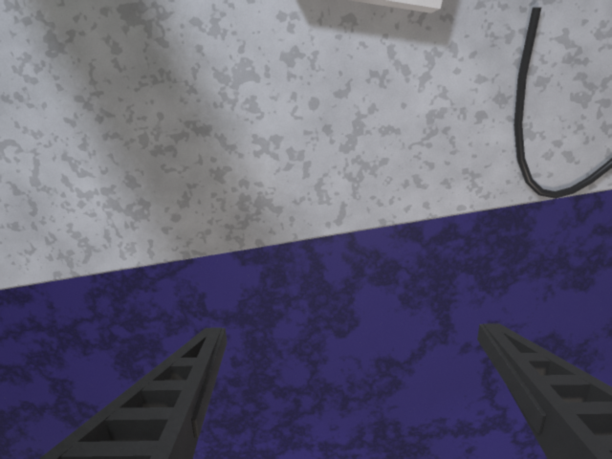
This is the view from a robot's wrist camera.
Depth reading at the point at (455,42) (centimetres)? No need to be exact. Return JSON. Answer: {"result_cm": 31}
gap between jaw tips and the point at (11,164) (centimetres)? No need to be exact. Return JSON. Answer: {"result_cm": 36}
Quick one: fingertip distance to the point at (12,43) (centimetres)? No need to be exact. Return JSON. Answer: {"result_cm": 35}
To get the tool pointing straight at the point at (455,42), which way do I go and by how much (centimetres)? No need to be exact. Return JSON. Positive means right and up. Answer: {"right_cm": 10, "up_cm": 8}
